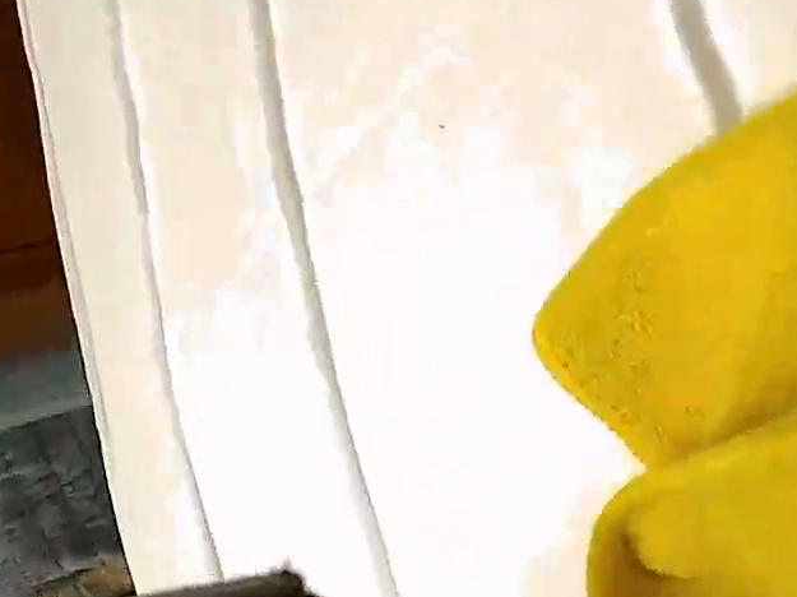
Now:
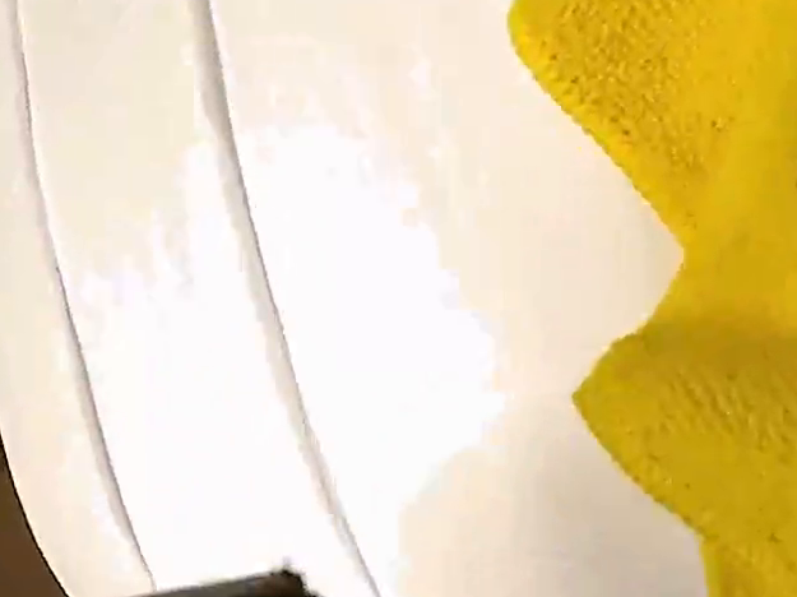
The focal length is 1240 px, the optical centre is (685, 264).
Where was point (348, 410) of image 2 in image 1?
out of view
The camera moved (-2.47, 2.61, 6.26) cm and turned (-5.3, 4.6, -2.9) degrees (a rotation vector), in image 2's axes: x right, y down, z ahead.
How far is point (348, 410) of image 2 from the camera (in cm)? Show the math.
Same point in image 1: out of view, so can't triangulate
Depth ≈ 29.9 cm
